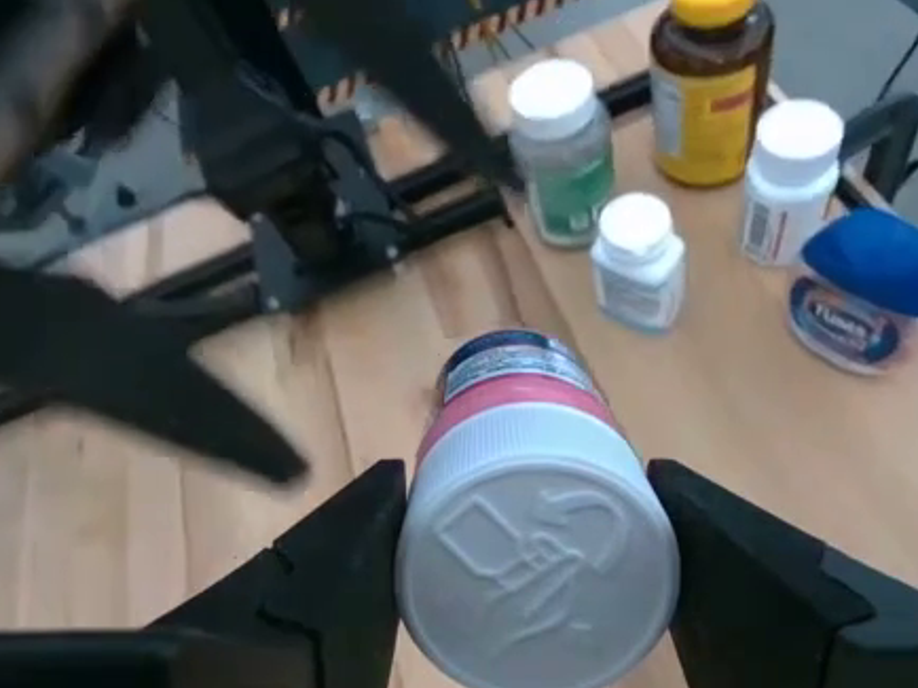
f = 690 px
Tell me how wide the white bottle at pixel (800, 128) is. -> About 1.8 inches
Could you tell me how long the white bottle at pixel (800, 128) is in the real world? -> About 4.0 inches
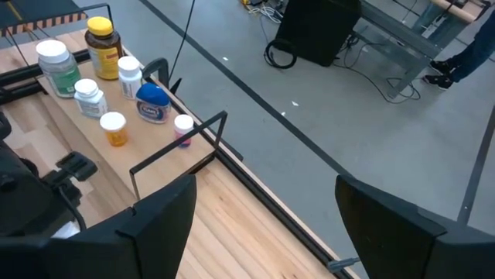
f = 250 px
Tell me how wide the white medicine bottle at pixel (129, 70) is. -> About 1.9 inches
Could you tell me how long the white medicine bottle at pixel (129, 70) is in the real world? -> About 3.9 inches
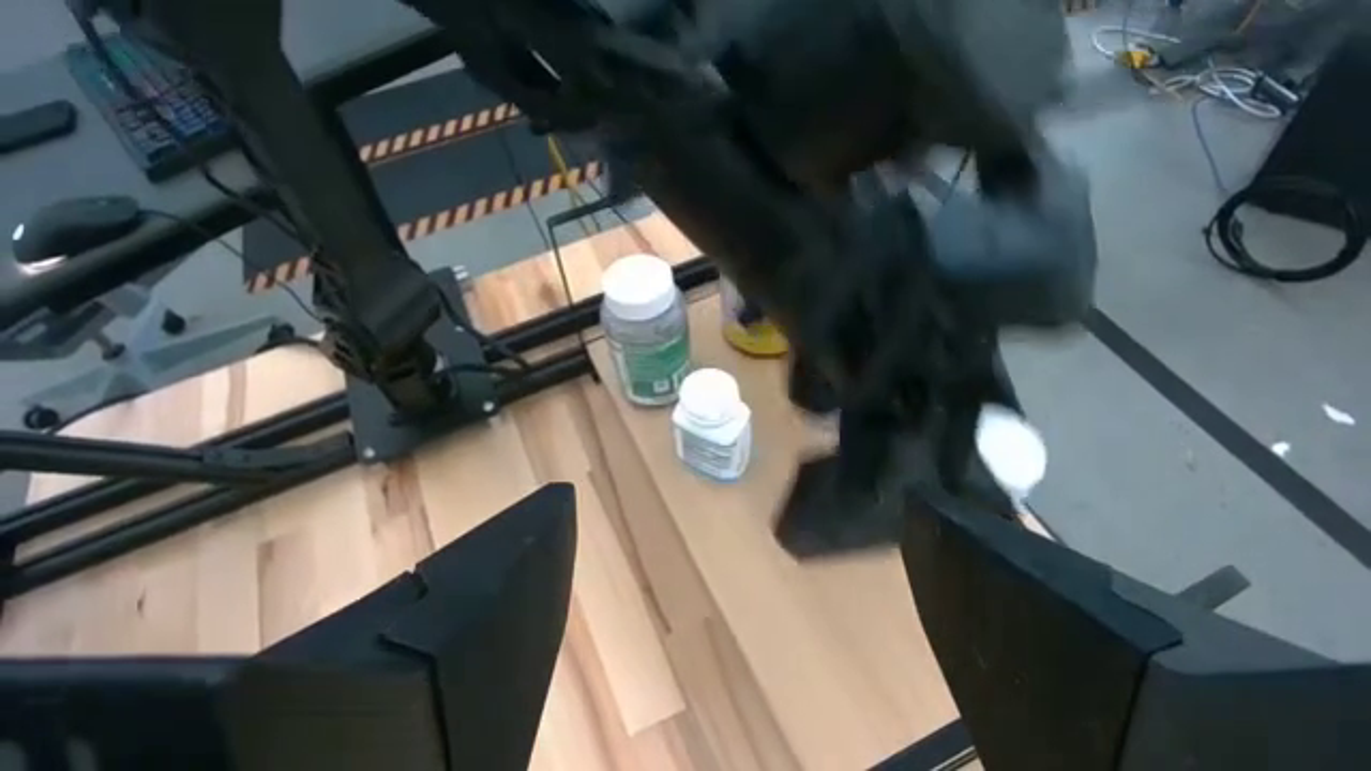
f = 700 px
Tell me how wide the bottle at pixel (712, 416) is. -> About 2.1 inches
